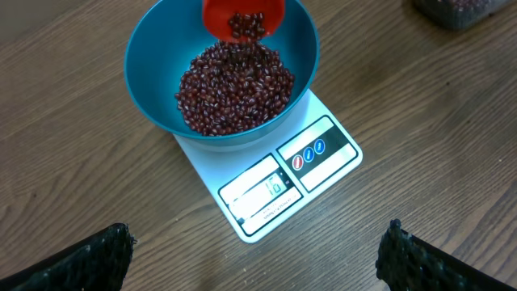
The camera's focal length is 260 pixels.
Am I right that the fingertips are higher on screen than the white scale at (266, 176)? No.
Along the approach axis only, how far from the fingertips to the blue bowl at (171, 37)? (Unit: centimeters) 21.8 centimeters along the approach axis.
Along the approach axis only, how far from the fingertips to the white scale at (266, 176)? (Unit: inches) Roughly 6.1 inches ahead of the tips.
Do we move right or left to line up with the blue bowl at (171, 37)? left
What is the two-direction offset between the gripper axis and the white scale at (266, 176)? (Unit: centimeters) Move the gripper 0.8 centimeters to the right and 7.2 centimeters down.
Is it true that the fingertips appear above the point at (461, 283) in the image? Yes.
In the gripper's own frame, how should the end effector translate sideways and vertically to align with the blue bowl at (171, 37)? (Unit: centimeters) The sideways and vertical offset from the gripper's axis to the blue bowl at (171, 37) is 8.9 centimeters to the left and 5.4 centimeters up.
